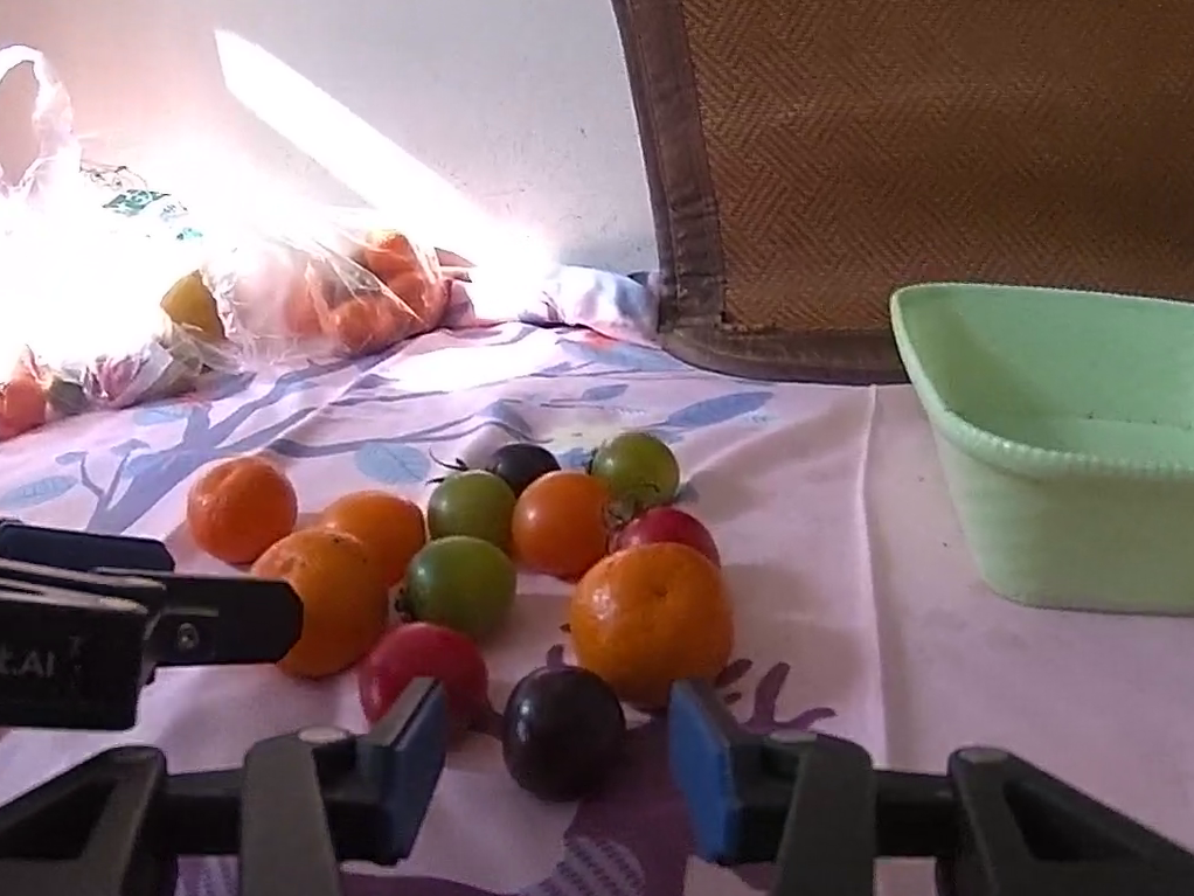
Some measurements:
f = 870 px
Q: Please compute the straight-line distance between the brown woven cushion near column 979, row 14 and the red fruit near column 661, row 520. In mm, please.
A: 333 mm
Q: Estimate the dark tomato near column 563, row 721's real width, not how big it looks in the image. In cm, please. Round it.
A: 3 cm
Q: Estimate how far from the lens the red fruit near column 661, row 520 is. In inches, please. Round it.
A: 9 in
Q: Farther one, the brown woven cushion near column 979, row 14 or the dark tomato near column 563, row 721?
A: The brown woven cushion
